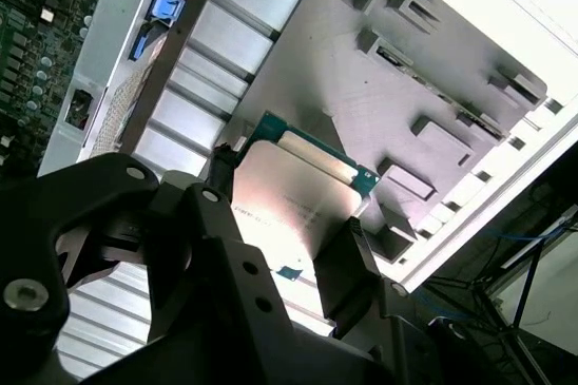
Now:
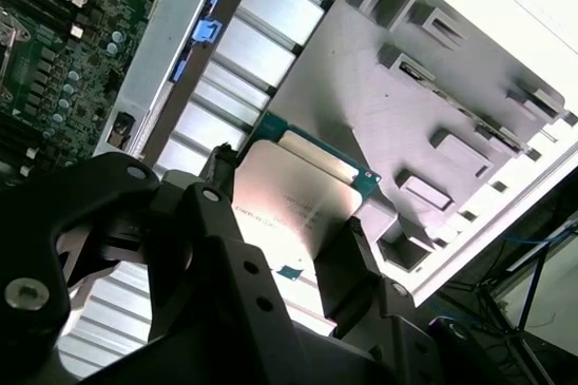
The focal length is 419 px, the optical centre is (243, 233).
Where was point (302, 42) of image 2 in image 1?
[278, 28]
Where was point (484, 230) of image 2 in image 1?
[469, 221]
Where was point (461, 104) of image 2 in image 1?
[441, 91]
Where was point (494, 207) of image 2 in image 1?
[478, 197]
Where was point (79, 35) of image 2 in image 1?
[50, 19]
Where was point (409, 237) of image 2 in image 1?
[391, 227]
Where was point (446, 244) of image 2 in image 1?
[431, 235]
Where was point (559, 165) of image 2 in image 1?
[543, 154]
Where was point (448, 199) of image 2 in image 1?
[431, 189]
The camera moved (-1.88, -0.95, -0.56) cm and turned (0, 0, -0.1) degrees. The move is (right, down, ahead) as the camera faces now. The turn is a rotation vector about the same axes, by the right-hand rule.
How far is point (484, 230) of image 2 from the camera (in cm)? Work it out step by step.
Same point in image 1: (469, 221)
Lens distortion: small
With the camera's turn undone = (469, 221) rotated by (0, 0, 0.1) degrees = (469, 221)
Shift in x = 469 - 484 = -15 px
Pixels from centre = 469 - 243 = 226 px
Depth = (focal length × move right - pixels from centre × move ahead) / shift = (419 × (-1.88) - 226 × (-0.56)) / (-15) = (-787.72 - (-126.56)) / (-15) = -661.16 / (-15) = 44.1 cm
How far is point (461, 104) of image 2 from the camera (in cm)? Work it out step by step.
Same point in image 1: (441, 91)
Lens distortion: small
With the camera's turn undone = (441, 91) rotated by (0, 0, 0.1) degrees = (441, 91)
Shift in x = 441 - 461 = -20 px
Pixels from centre = 441 - 243 = 198 px
Depth = (focal length × move right - pixels from centre × move ahead) / shift = (419 × (-1.88) - 198 × (-0.56)) / (-20) = (-787.72 - (-110.88)) / (-20) = -676.84 / (-20) = 33.8 cm
